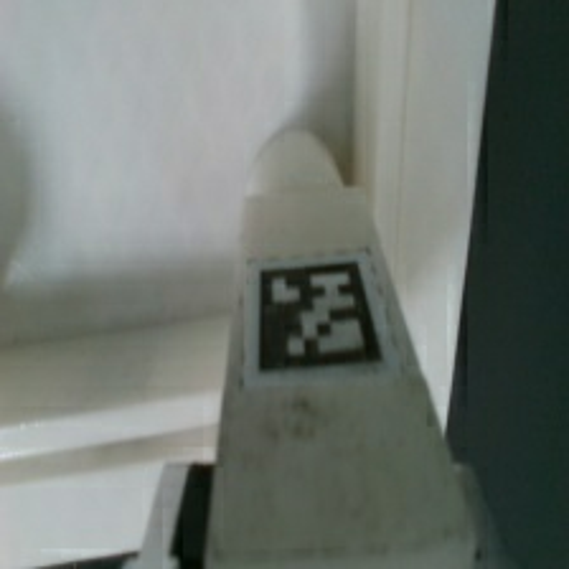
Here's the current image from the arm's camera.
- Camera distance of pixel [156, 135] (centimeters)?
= 12.5
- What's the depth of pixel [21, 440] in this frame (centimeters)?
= 12.0
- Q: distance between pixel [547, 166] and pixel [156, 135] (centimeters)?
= 13.4
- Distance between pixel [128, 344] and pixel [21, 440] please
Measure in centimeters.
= 3.4
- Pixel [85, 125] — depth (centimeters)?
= 12.2
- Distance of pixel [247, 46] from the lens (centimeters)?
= 12.1
